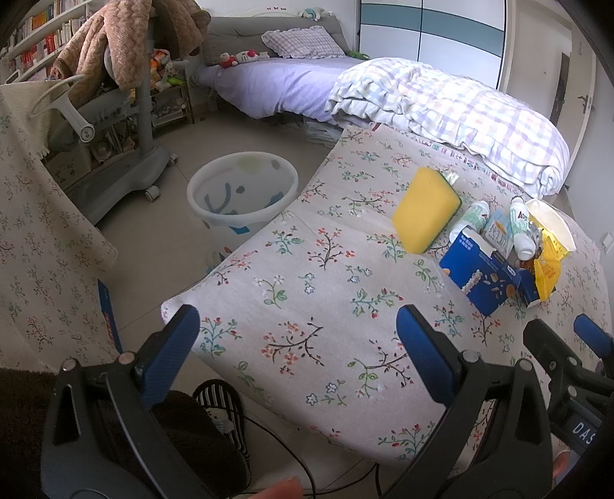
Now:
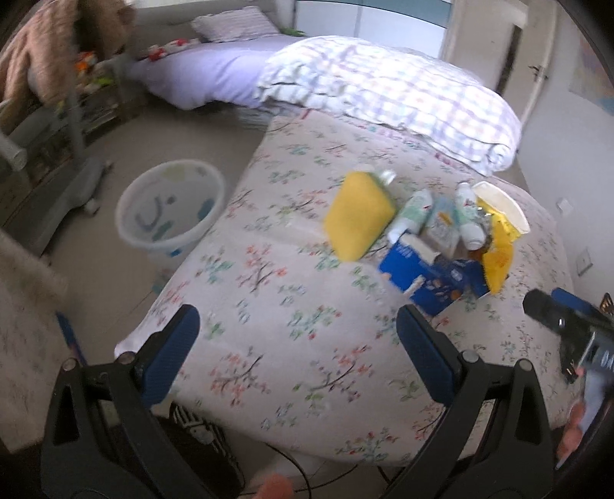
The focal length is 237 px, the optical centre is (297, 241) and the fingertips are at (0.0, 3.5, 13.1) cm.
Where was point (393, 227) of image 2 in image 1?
[454, 227]
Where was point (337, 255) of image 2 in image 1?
[402, 246]
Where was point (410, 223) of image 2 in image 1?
[470, 224]
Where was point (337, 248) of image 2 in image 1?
[403, 241]
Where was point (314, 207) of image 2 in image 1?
[383, 204]
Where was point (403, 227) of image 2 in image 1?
[463, 229]
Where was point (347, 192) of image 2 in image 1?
[417, 185]
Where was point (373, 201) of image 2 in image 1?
[441, 192]
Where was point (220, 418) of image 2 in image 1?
[262, 387]
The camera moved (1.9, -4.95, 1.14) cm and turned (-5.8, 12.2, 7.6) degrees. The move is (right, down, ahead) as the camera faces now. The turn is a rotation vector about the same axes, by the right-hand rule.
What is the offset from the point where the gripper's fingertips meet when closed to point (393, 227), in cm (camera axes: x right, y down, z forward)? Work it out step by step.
Same point in image 1: (454, 227)
Lens distortion: too large to triangulate
Estimated depth ≈ 27.9 cm
Right of the camera ≈ 12.0 cm
Down from the camera ≈ -1.8 cm
From the fingertips = (right, down, depth) - fingertips = (12.0, -1.8, 27.9) - (0.0, 3.5, 13.1) = (12.0, -5.3, 14.8) cm
Would closing now pinch that exact spot? no
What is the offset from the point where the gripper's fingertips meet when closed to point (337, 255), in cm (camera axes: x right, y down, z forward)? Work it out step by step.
Same point in image 1: (402, 246)
Lens distortion: small
Corrected for the turn = (402, 246) rotated by (5.8, -12.2, -7.6) degrees = (345, 213)
Shift in y = 213 - 255 = -42 px
Pixels from centre = 213 - 241 = -28 px
Depth = (focal length · move down - pixels from centre · move ahead) / shift = (237 · (-4.95) - (-28) · 1.14) / (-42) = (-1173.15 - (-31.92)) / (-42) = -1141.23 / (-42) = 27.2 cm
Right of the camera = (x - centre x) · depth / focal length = (337 - 297) · 27.2 / 237 = 4.6 cm
Down from the camera = (y - centre y) · depth / focal length = (255 - 241) · 27.2 / 237 = 1.6 cm
From the fingertips = (right, down, depth) - fingertips = (4.6, 1.6, 27.2) - (0.0, 3.5, 13.1) = (4.6, -1.9, 14.1) cm
Would closing now pinch that exact spot? no
